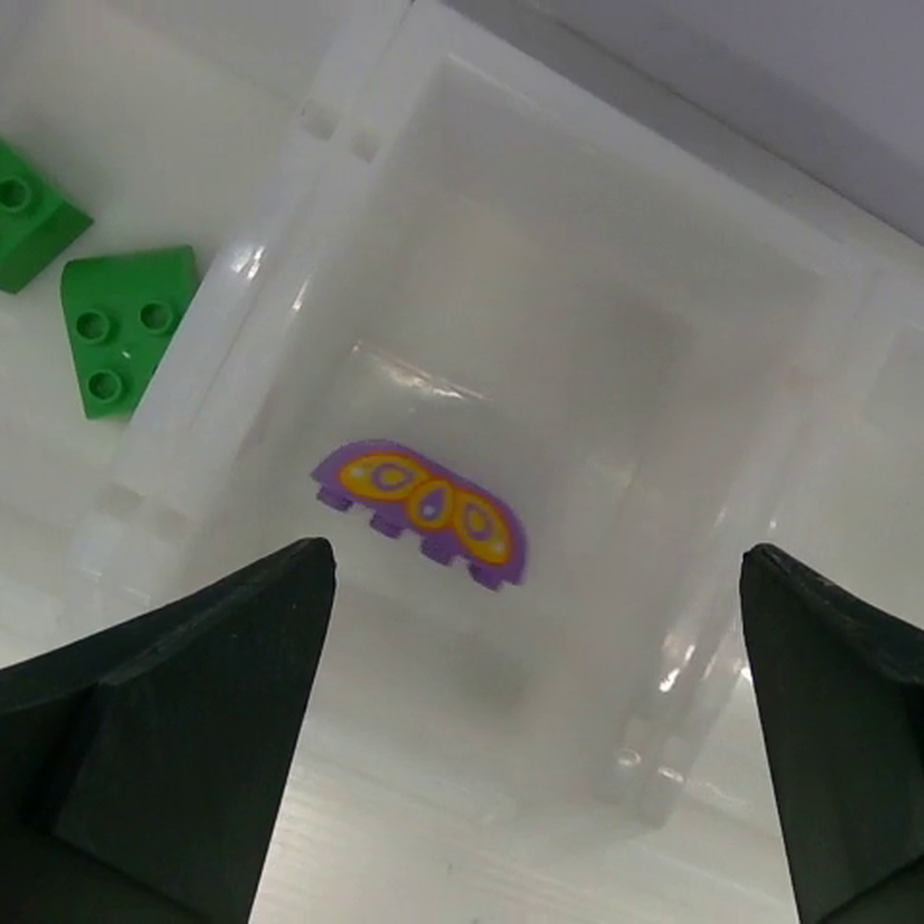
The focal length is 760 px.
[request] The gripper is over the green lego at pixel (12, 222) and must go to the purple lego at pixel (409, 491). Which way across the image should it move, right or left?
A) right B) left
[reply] A)
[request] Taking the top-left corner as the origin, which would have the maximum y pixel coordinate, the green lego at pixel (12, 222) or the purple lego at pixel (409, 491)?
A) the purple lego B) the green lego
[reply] A)
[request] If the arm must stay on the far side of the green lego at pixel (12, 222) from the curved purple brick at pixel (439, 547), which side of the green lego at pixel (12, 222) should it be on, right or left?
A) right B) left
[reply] B)
